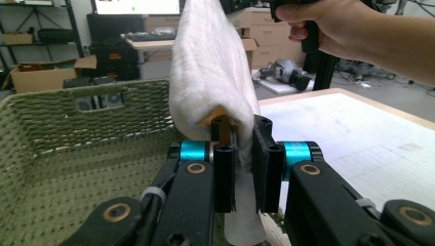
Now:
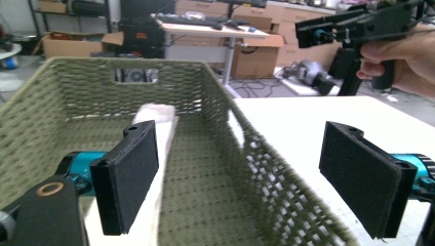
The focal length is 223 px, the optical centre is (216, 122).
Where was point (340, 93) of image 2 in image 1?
[314, 87]
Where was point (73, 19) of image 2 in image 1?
[41, 49]
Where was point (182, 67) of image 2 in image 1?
[147, 87]
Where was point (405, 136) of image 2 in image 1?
[372, 122]
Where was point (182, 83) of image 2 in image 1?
[150, 102]
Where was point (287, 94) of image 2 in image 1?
[267, 95]
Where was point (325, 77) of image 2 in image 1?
[301, 73]
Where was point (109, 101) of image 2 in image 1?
[77, 131]
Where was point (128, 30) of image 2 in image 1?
[101, 52]
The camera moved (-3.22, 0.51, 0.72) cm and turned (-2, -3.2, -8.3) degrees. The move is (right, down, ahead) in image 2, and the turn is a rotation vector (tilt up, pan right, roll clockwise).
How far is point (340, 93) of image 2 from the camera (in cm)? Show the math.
Same point in image 1: (314, 87)
Lens distortion: small
Without the rotation = (314, 87) rotated by (2, 3.2, 8.3) degrees = (335, 94)
Parallax in x = 335 - 340 = -5 px, too small to triangulate
Depth by eye ~ 153.6 cm
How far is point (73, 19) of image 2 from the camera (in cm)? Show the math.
Same point in image 1: (41, 49)
Lens distortion: small
Without the rotation = (41, 49) rotated by (2, 3.2, 8.3) degrees = (70, 20)
Parallax in x = 70 - 73 = -3 px, too small to triangulate
Depth by eye ~ 264.5 cm
